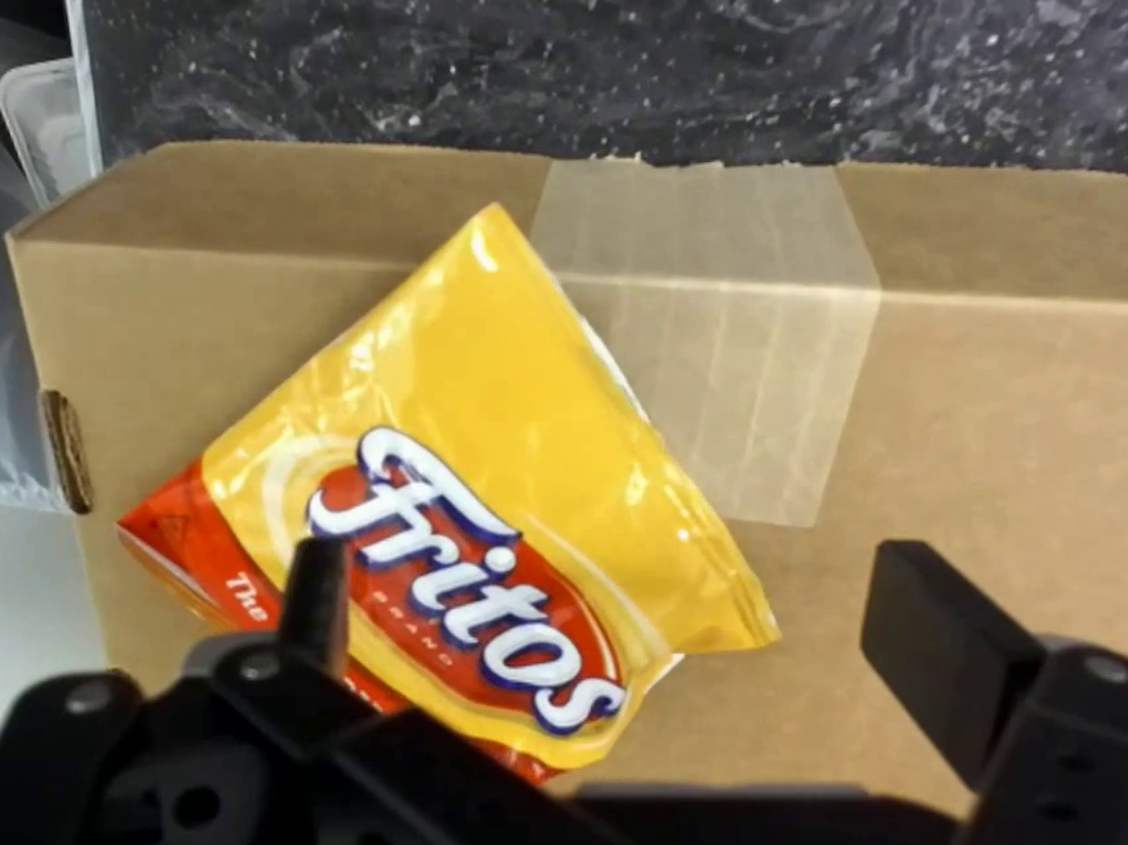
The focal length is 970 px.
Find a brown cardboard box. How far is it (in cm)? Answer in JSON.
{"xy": [942, 353], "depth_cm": 20.5}
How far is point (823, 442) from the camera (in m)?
0.22
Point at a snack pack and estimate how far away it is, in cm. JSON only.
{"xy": [455, 446], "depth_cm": 21.8}
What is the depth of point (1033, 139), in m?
0.26
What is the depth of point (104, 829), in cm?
9.1
